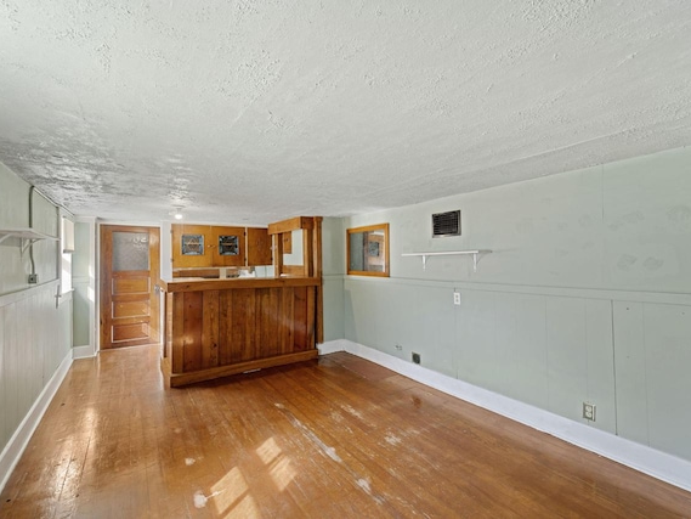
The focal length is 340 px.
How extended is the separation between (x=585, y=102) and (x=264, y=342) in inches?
164

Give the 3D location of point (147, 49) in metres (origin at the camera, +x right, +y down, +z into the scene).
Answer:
(-0.61, -0.65, 1.05)

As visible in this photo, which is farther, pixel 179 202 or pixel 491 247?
pixel 179 202

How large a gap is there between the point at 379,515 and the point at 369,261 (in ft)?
10.7

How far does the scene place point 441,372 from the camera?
12.0 feet

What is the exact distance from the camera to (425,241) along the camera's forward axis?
384 centimetres

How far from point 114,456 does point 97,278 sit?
3.49 metres

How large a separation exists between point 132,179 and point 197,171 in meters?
0.63

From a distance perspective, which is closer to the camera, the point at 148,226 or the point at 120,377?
the point at 120,377

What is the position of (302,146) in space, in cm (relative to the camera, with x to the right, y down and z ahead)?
(-25, -65, 198)

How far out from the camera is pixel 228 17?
92cm

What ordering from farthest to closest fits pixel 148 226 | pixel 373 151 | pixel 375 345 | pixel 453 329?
pixel 148 226 → pixel 375 345 → pixel 453 329 → pixel 373 151

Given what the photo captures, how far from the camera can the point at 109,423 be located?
9.64 ft

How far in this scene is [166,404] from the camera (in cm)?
336

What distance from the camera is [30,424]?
9.00 ft

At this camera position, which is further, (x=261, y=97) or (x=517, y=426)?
(x=517, y=426)

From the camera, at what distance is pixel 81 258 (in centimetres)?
484

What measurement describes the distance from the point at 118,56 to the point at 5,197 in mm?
2030

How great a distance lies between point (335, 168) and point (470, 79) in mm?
1314

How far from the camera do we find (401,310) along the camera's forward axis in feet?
13.8

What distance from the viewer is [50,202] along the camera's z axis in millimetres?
3578

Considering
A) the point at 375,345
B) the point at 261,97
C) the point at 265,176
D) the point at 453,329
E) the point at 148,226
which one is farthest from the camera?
the point at 148,226

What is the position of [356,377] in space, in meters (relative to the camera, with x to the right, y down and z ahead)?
(0.13, 1.40, 4.08)
